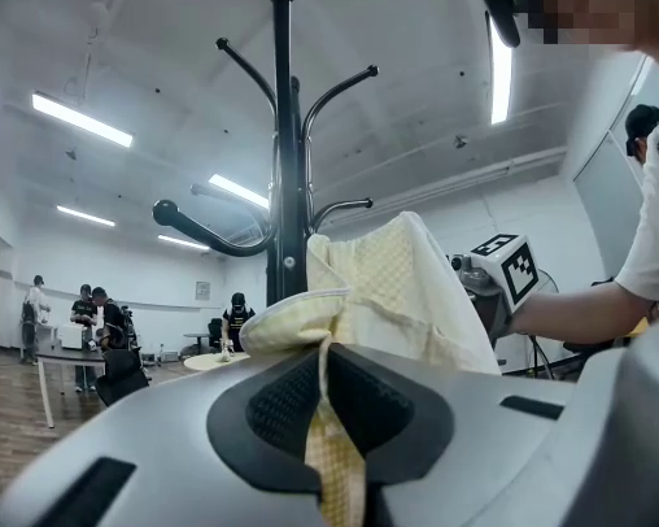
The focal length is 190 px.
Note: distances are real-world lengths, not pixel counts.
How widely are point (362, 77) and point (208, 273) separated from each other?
20.206 feet

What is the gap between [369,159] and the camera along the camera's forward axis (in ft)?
10.457

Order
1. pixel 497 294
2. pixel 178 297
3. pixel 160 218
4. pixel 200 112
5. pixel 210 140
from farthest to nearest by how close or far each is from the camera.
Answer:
pixel 178 297
pixel 210 140
pixel 200 112
pixel 497 294
pixel 160 218

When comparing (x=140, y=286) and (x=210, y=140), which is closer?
(x=210, y=140)

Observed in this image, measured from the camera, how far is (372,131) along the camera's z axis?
8.640 ft

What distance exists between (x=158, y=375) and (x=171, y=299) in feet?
6.880

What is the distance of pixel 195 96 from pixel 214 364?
311.8 centimetres

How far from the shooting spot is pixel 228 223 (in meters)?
4.341

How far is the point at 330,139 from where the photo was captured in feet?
8.903

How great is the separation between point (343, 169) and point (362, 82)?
160.8 cm

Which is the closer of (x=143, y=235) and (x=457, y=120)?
(x=457, y=120)

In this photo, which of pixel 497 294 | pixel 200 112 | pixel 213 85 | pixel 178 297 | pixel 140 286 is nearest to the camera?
pixel 497 294

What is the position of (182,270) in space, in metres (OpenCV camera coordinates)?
(-4.011, 0.237, 4.592)

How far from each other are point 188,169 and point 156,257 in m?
2.913

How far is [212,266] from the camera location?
5324mm

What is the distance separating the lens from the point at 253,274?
498.1cm

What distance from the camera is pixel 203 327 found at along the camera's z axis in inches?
191.74

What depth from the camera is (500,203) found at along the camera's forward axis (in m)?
2.403

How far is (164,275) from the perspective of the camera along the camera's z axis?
4167 millimetres

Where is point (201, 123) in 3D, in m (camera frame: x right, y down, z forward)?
(-1.698, -1.853, 1.963)

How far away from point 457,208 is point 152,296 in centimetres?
677.1

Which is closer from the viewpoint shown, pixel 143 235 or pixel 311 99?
pixel 311 99

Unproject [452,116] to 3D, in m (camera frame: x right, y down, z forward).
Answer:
(1.890, -2.204, 2.263)
